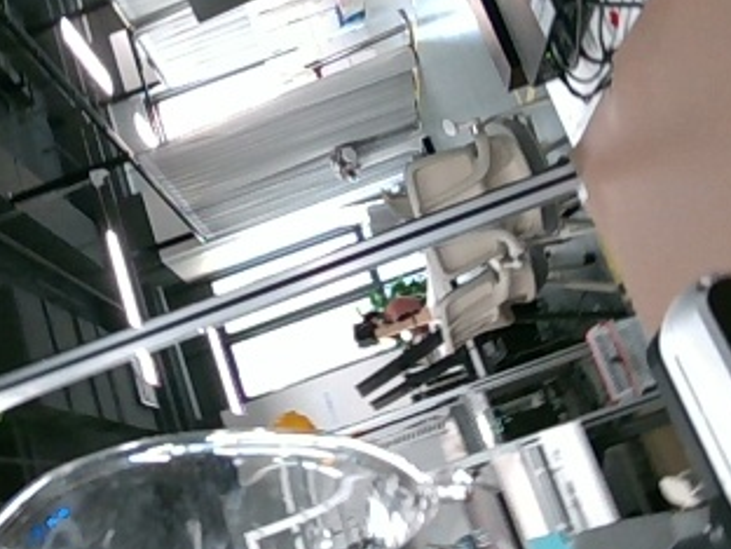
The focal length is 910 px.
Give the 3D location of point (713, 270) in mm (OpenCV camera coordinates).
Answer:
(385, -4, 1024)

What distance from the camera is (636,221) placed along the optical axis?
47.99 inches

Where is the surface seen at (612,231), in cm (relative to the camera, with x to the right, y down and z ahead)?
(35.9, -6.4, 134.0)

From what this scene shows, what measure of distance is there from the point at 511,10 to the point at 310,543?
1204mm

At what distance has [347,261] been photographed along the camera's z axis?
1.371 meters

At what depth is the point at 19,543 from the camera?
0.119m

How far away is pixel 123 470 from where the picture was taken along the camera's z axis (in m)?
0.139

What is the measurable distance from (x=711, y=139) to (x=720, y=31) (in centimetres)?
13.3

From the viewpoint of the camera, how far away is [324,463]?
0.467 feet

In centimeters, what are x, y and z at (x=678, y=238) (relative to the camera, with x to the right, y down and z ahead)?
(36.9, -4.4, 109.0)

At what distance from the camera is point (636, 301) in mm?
1344

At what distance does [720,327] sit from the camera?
0.562ft

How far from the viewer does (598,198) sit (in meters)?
1.336

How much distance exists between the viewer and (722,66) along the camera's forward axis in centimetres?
82.7
